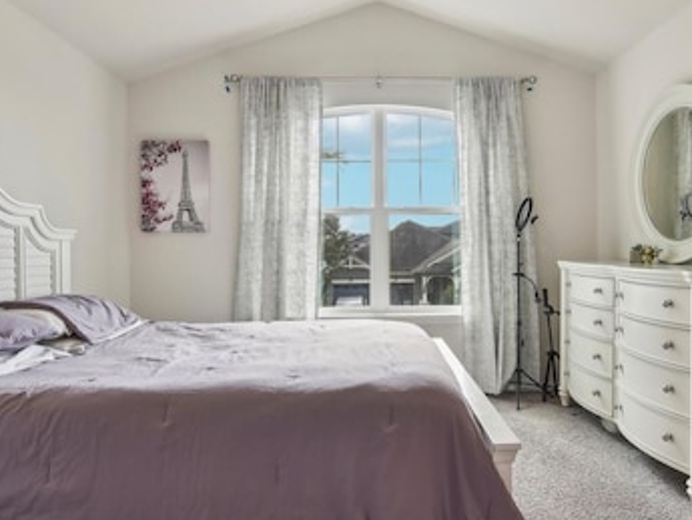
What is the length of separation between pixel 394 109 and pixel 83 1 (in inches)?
84.9

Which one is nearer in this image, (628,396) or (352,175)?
(628,396)

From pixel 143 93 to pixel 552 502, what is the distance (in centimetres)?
381

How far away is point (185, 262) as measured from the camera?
14.0 feet

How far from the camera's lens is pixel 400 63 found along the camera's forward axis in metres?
4.19

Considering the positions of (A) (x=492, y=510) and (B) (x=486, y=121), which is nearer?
(A) (x=492, y=510)

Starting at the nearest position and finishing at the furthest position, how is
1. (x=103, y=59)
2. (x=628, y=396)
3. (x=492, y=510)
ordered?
(x=492, y=510), (x=628, y=396), (x=103, y=59)

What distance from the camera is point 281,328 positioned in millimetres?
2894

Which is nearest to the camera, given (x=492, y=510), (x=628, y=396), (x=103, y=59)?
(x=492, y=510)

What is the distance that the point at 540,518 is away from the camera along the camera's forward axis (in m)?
2.29

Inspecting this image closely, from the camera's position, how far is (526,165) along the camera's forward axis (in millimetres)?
4114

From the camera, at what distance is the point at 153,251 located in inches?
168

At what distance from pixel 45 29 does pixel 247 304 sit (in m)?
2.10

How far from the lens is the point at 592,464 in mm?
2790

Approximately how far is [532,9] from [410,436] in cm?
303

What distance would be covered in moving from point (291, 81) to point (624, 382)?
300cm

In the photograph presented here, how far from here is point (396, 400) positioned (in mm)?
1645

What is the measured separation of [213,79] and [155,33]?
2.07 feet

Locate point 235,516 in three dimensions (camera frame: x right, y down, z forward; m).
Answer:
(-0.30, 0.72, 1.62)

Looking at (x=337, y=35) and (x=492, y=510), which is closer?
(x=492, y=510)

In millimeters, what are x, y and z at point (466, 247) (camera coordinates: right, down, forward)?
(912, -96, 4093)

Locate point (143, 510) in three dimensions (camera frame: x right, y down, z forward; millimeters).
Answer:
(-559, 699, 1631)

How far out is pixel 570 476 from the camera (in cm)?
267
